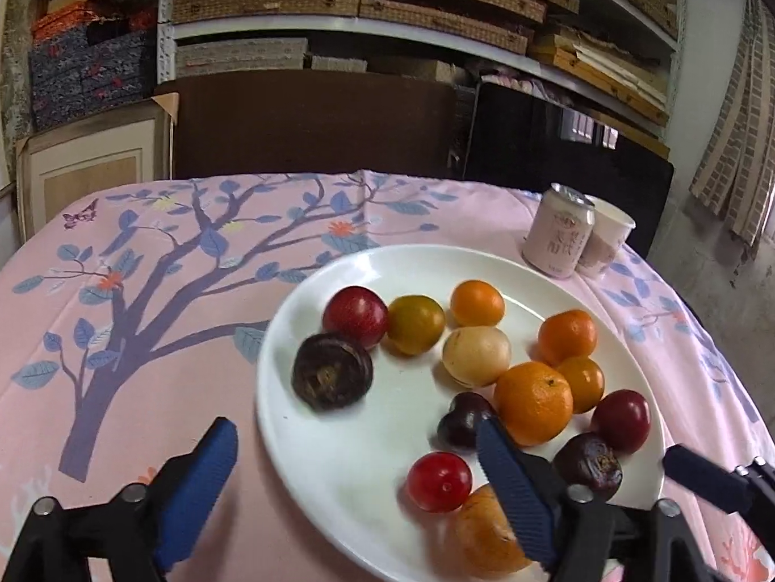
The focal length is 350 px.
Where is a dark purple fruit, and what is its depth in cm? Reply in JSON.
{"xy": [331, 370], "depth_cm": 17.9}
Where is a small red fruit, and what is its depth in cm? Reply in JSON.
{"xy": [354, 314], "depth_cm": 19.8}
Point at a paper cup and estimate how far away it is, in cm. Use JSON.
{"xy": [612, 229], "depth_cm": 30.0}
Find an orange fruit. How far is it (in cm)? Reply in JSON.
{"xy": [533, 398], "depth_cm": 15.8}
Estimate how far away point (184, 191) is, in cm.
38.4
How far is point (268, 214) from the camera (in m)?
0.349
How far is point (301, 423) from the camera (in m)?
0.166
